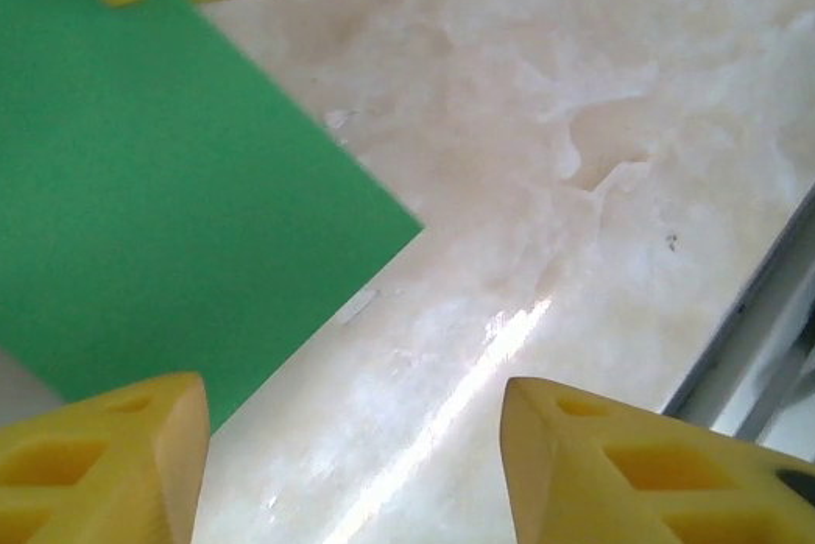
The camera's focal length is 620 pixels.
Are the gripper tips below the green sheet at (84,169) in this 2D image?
Yes.
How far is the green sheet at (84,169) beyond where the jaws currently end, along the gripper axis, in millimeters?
63 millimeters.
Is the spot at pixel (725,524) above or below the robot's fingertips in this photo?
Below.
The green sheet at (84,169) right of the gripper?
No.
